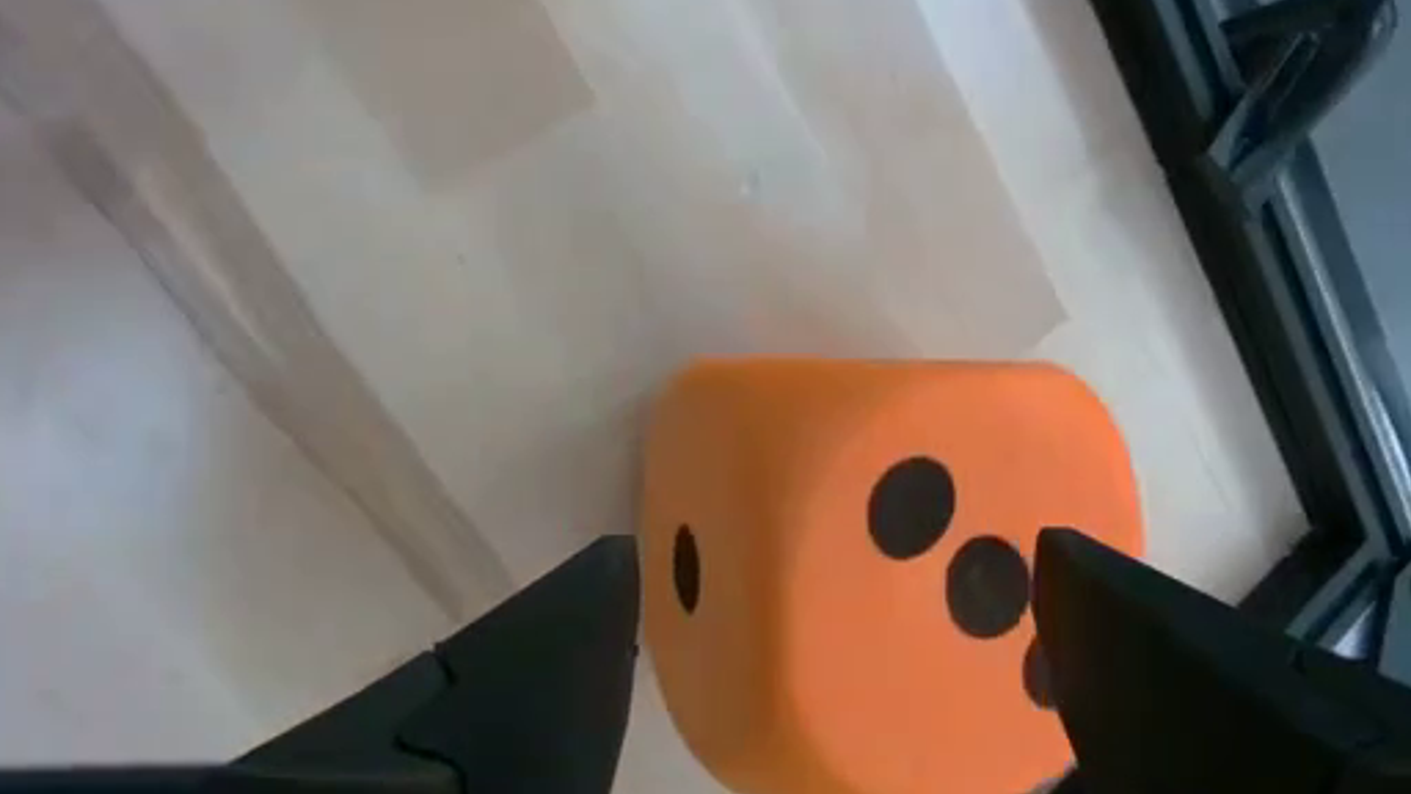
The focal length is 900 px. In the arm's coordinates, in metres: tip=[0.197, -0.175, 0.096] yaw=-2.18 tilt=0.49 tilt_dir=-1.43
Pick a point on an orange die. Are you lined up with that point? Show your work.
Orange die: pixel (861, 486)
Spot straight below the gripper: (745, 535)
Offset right in the picture ~ 0.016 m
Offset up in the picture ~ 0.009 m
Picture right, in the arm's axes = (cos(yaw), sin(yaw)) = (cos(-2.18), sin(-2.18)) = (-0.572, -0.820)
Picture up, in the arm's axes = (-sin(yaw), cos(yaw)) = (0.820, -0.572)
Move = offset right * picture right + offset up * picture up = 0.016 * (-0.572, -0.820) + 0.009 * (0.820, -0.572) = (-0.002, -0.018) m
Target = tip + move = (0.197, -0.175) + (-0.002, -0.018) = (0.195, -0.193) m
Distance to move = sqrt((-0.002)**2 + (-0.018)**2) = 0.018 m
Lined up (within 0.02 m)? 0.018 < 0.02, so yes
